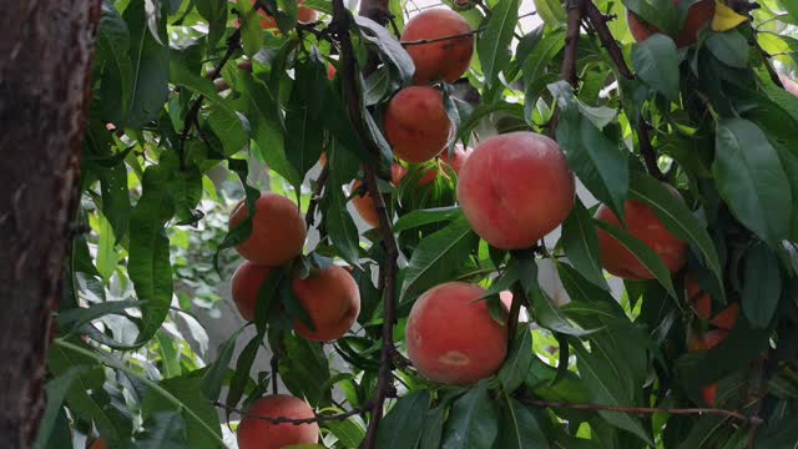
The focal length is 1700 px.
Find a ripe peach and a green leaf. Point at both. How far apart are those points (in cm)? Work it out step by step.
Ripe peach: at (515, 188), depth ~ 106.7 cm
Green leaf: at (151, 251), depth ~ 126.0 cm
Offset in the image plane ~ 26.0 cm
Depth offset = 126.0 - 106.7 = 19.3 cm
Straight-line distance = sqrt(offset in the image plane**2 + depth offset**2) = sqrt(26.0**2 + 19.3**2) = 32.4 cm
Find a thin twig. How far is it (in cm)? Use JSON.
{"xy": [646, 410], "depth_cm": 103.0}
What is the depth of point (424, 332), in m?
1.131
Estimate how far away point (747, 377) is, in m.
1.179
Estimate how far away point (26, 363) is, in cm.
73.1
